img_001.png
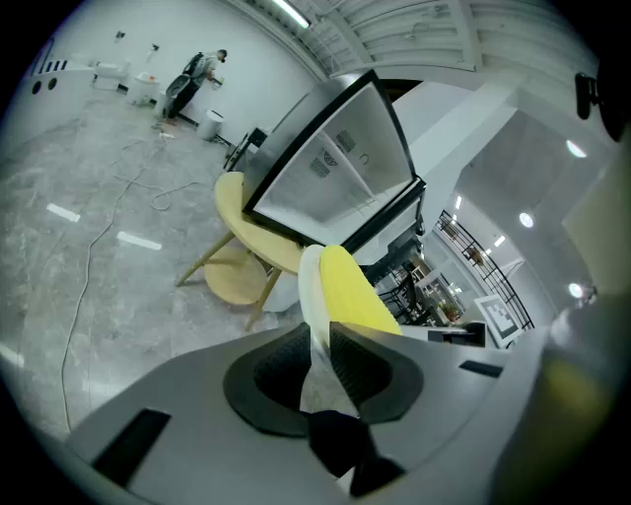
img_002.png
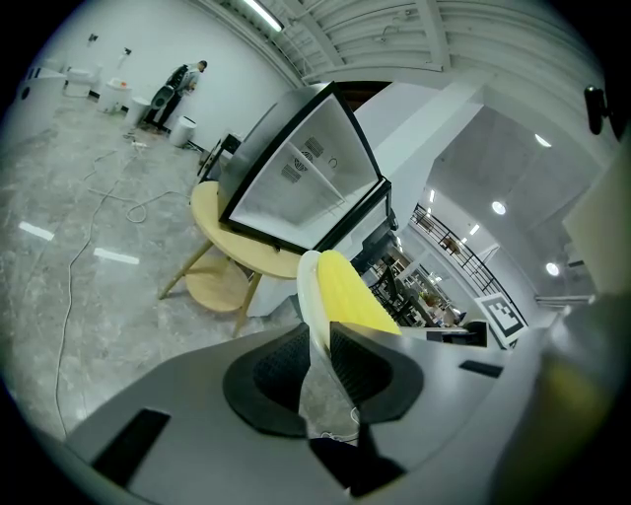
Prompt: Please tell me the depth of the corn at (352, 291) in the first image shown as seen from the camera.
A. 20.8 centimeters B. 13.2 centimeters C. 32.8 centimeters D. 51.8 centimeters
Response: B

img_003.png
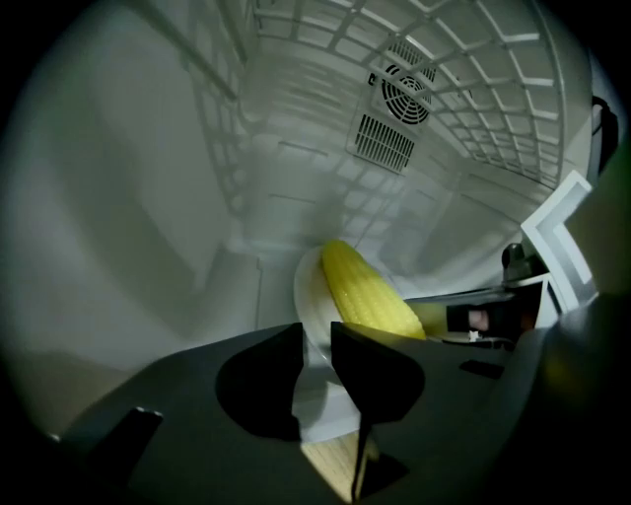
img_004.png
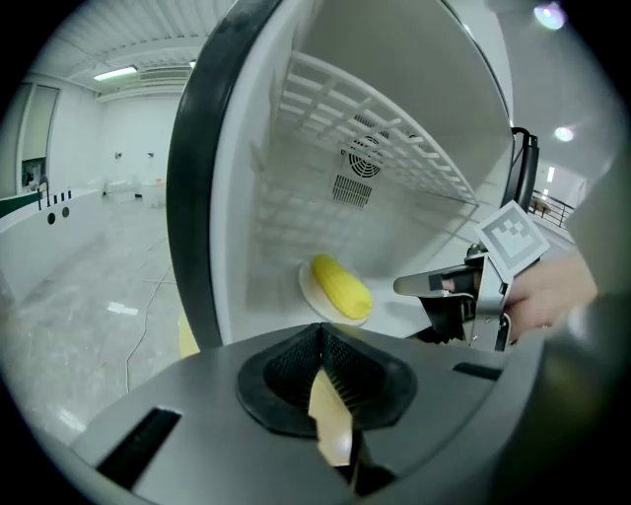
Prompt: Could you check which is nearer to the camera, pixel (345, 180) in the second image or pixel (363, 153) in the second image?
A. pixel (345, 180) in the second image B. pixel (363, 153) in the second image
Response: B

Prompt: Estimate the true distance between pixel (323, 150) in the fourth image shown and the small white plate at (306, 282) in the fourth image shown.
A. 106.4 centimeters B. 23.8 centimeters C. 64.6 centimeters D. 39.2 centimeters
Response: B

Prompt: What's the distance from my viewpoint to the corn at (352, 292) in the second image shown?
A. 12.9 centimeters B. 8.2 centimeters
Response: A

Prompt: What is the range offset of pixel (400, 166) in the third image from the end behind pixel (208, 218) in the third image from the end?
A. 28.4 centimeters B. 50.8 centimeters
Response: A

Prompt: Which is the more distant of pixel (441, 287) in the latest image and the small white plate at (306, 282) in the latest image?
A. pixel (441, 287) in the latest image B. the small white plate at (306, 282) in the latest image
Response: B

